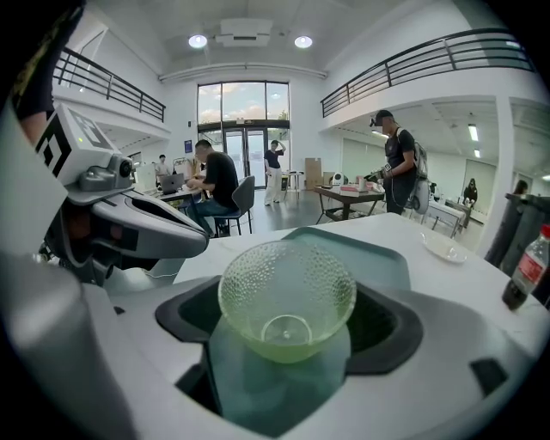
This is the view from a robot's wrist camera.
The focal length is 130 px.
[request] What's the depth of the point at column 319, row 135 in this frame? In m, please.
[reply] About 4.591 m
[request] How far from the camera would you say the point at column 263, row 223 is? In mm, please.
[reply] About 2286 mm
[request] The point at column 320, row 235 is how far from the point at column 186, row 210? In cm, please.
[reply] About 156.0 cm
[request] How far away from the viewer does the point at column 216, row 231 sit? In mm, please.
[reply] About 1685 mm
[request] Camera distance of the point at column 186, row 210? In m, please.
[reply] About 1.330 m
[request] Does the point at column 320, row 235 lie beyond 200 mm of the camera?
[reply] Yep
